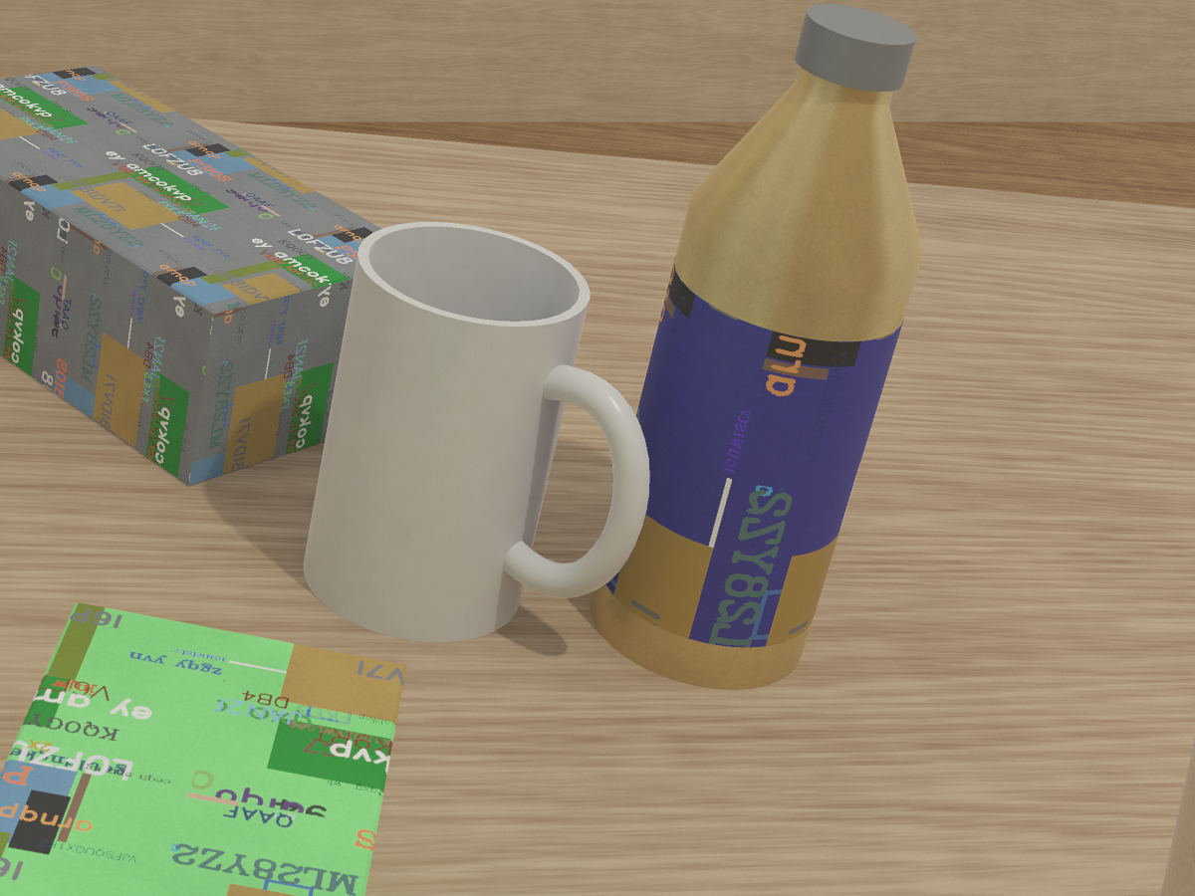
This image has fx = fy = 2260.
Checking: how far is the mug at (459,436) from my camera right now? Use a full sentence.
From the lens, the mug at (459,436) is about 0.616 meters away.
does the box at (167,276) sit further than 1 meter away from the lens
Return a boolean.
False
I need to know which is nearer the camera, point (709,284) or point (173,639). Use a full sentence.
Looking at point (709,284) and point (173,639), the camera sits closer to point (173,639).
How far is the bottle at (771,367) from me, looking through this camera? Use a full sentence.
The bottle at (771,367) sits 0.609 meters from the camera.
Camera-to-point (180,347) range? Use a full sentence.
Along the camera's viewing axis, point (180,347) is 0.680 meters out.
